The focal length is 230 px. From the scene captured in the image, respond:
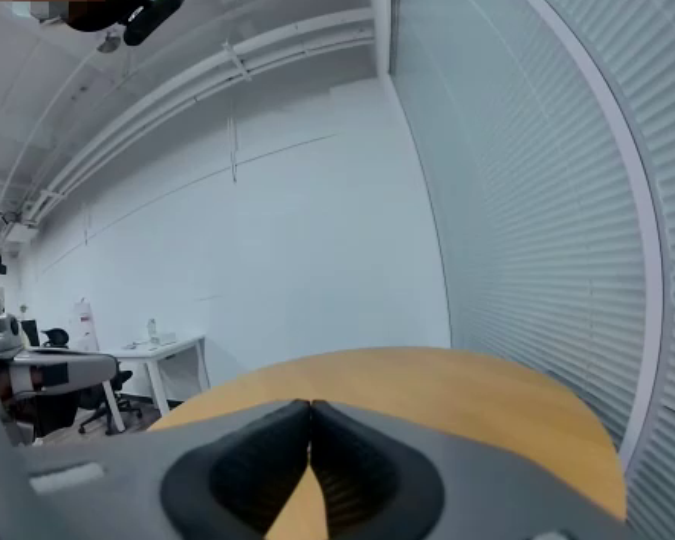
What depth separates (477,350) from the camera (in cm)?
95.5

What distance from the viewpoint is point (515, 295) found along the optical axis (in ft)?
2.164

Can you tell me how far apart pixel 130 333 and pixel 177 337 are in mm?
810

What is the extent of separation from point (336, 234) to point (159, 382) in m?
1.744

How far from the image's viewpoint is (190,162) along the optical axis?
1.960m

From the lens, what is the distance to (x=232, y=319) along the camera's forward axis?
180.7cm

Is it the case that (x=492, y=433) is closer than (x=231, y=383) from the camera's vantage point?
Yes

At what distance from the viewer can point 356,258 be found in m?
1.699

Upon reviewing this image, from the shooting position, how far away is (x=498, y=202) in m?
0.694

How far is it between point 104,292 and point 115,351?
1.317m

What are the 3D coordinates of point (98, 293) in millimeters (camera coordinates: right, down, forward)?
(-3062, 253, 2058)

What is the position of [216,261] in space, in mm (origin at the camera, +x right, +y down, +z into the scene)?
(-1060, -85, 1853)

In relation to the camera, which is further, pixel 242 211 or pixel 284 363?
pixel 242 211

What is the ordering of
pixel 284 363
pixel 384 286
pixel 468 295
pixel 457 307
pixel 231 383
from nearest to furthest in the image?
pixel 231 383 < pixel 284 363 < pixel 468 295 < pixel 457 307 < pixel 384 286

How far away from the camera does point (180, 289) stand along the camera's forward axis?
74.36 inches

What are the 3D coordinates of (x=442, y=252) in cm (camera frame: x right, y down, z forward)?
(61.4, -10.7, 131.2)

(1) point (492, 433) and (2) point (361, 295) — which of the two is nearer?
(1) point (492, 433)

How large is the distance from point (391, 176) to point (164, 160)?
2364mm

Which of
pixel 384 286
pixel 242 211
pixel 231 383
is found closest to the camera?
pixel 231 383

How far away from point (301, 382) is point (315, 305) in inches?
41.55

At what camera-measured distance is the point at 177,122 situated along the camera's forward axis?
2.032 metres

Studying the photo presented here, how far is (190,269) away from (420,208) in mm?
2032

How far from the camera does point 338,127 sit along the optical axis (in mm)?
1790
